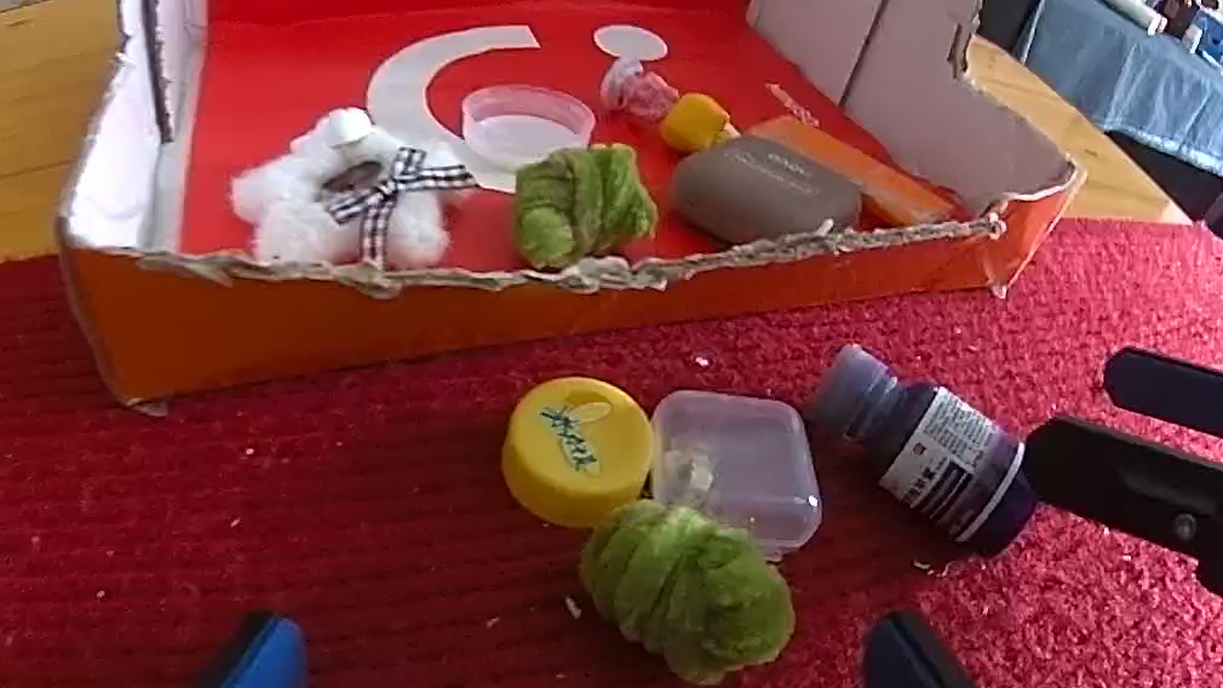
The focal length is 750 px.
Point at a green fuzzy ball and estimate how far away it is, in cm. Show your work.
Location: (685, 586)
Endpoints: (647, 647), (733, 528)
Size in pixels = sqrt((733 - 647)^2 + (647 - 528)^2) = 147 px
Physical size: about 2.5 cm
Distance = focal length * physical size / size in pixels = 750 * 2.5 / 147 = 12.8 cm
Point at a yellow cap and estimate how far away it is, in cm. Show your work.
Location: (578, 449)
Endpoints: (563, 526), (592, 379)
Size in pixels = sqrt((592 - 563)^2 + (526 - 379)^2) = 150 px
Physical size: about 3.1 cm
Distance = focal length * physical size / size in pixels = 750 * 3.1 / 150 = 15.5 cm
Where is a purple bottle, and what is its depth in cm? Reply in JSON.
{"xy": [934, 449], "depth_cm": 14.6}
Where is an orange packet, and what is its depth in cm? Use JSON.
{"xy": [900, 204], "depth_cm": 22.1}
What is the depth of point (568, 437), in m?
0.14
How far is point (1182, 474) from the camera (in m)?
0.10
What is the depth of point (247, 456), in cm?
14.1
